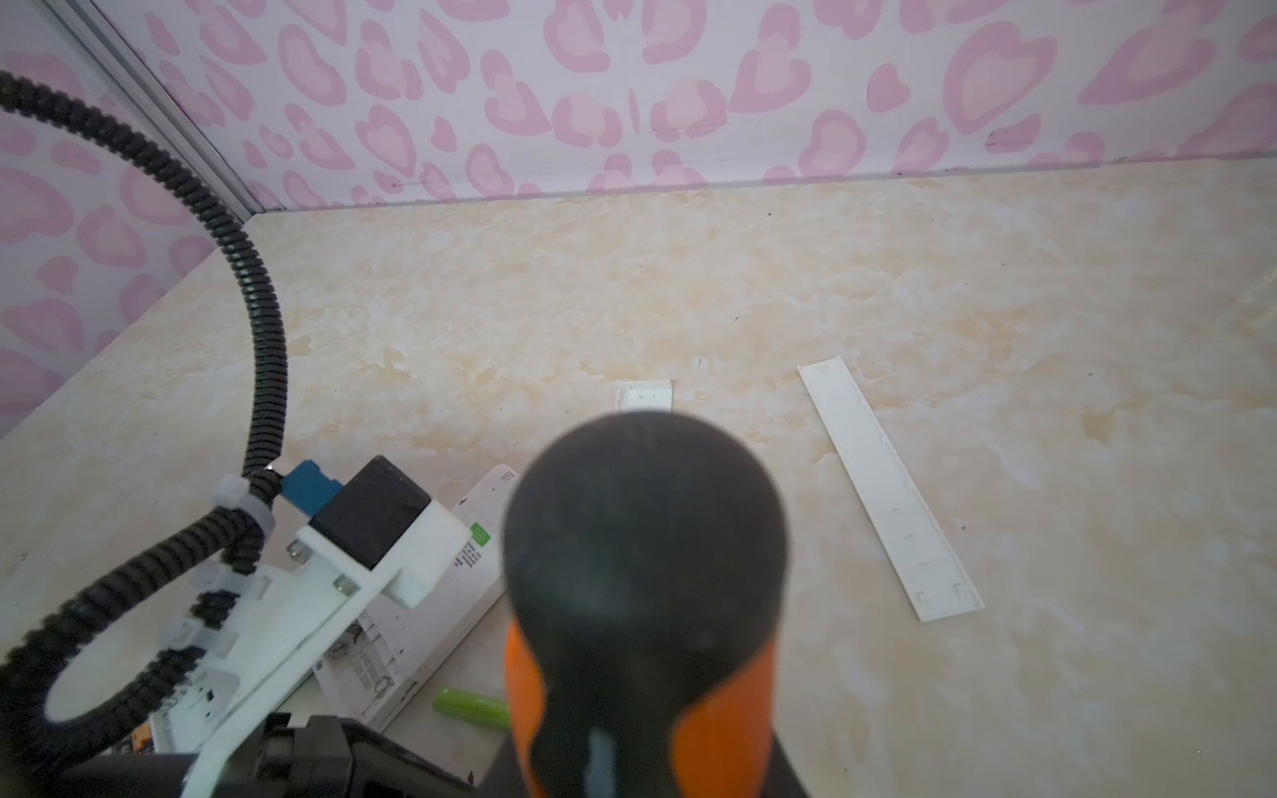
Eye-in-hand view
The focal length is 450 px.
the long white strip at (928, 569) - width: 3.0 cm
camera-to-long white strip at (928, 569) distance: 21.7 cm
